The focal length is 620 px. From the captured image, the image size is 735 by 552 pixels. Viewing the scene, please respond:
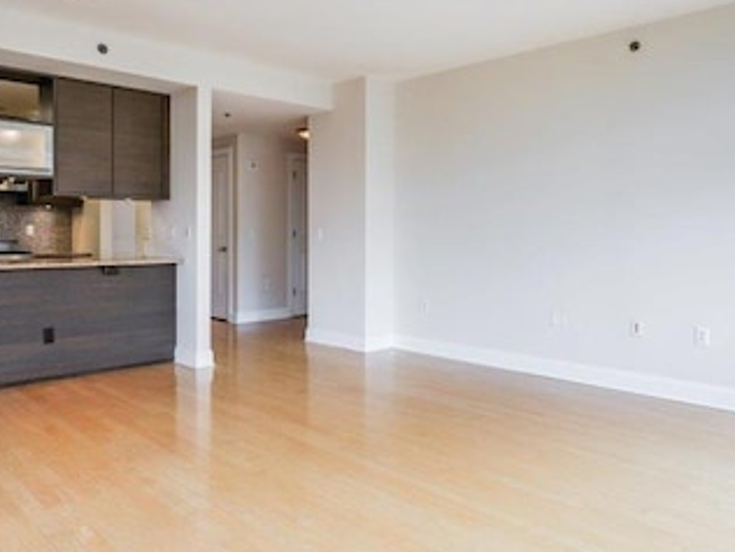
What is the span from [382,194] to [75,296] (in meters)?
2.95

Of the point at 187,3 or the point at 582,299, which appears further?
the point at 582,299

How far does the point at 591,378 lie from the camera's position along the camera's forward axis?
4.90 meters

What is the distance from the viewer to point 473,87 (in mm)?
5577

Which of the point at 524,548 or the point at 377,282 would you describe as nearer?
the point at 524,548

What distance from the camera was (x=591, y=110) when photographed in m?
4.80

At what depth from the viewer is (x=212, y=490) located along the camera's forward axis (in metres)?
2.85

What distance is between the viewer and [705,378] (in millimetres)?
4351

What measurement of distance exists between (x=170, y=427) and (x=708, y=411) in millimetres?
3453

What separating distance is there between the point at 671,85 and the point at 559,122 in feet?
2.86

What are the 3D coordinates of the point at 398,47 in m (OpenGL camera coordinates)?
(0.26, 1.90, -5.07)

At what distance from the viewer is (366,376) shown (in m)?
5.09

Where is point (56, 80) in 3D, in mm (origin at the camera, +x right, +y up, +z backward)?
(-2485, 1570, -4850)

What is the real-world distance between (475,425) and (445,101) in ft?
10.5

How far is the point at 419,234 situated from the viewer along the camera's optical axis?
608cm

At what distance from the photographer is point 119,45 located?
4.72 metres

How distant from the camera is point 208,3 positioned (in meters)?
4.01

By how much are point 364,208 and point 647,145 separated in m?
2.60

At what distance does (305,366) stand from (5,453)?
98.8 inches

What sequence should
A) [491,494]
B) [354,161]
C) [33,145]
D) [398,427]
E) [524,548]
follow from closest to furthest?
1. [524,548]
2. [491,494]
3. [398,427]
4. [33,145]
5. [354,161]

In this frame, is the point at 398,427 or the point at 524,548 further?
the point at 398,427

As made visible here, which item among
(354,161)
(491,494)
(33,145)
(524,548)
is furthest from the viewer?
(354,161)

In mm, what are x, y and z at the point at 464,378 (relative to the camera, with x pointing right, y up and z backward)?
(770, -807, -5064)
